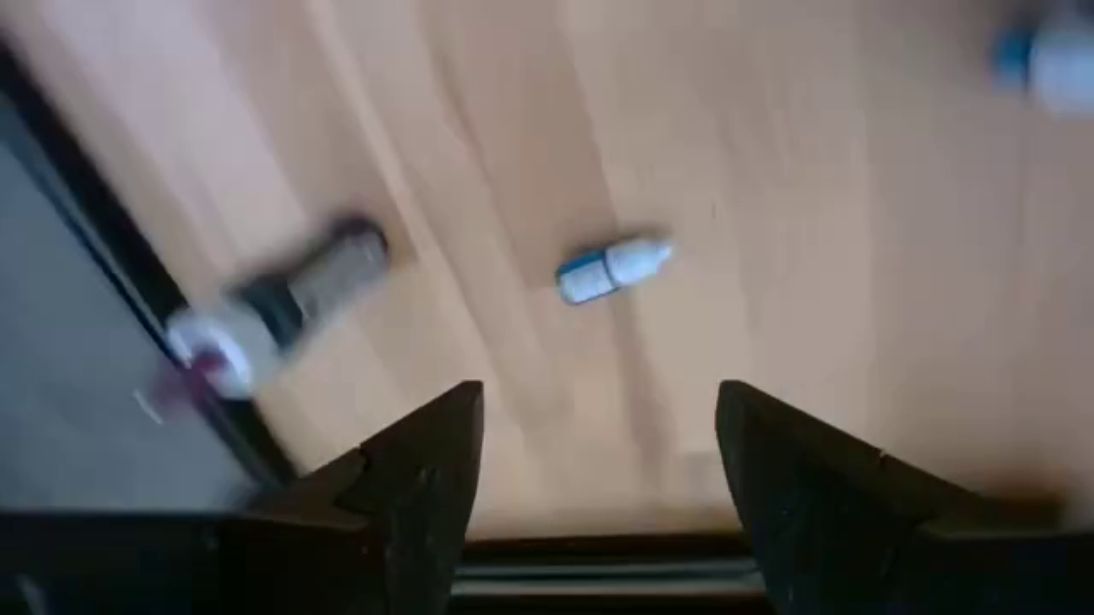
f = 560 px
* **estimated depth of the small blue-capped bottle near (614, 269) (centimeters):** 22.1
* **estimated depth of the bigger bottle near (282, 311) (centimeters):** 19.4
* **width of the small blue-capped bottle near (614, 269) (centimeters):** 1.7
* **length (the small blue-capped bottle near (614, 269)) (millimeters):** 47
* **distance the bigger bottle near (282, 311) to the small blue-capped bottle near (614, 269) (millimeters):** 124
